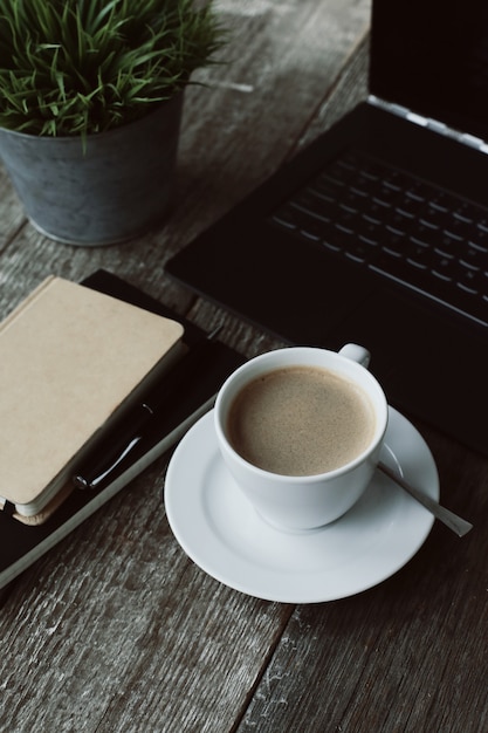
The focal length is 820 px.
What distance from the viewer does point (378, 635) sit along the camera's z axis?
1.74 feet

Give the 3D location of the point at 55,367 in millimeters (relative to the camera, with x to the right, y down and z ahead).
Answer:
(-145, 0, 630)

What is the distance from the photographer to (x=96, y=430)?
589 millimetres

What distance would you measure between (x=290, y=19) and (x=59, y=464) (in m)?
0.74

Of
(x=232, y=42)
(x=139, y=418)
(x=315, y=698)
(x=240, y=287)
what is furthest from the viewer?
(x=232, y=42)

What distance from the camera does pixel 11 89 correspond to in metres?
0.66

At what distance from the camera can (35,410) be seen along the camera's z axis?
0.60m

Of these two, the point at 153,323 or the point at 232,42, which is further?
the point at 232,42

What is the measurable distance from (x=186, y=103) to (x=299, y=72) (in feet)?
0.48

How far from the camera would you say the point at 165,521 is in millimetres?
594

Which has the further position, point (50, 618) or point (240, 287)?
point (240, 287)

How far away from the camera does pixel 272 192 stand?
80 cm

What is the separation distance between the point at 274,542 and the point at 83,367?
20cm

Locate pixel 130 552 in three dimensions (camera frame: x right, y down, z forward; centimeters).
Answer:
(-8, 13, 58)

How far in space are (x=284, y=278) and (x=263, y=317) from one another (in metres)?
0.05

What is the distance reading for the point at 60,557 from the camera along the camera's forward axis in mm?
577

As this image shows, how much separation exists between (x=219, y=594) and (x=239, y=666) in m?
0.05

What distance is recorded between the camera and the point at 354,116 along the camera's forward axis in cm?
87

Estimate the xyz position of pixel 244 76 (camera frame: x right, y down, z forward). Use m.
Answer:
(0.00, -0.35, 0.99)

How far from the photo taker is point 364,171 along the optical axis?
2.66 ft

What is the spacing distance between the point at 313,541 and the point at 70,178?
391 mm

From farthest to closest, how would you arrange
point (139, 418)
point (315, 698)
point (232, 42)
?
point (232, 42) > point (139, 418) > point (315, 698)

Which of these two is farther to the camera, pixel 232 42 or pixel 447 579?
pixel 232 42
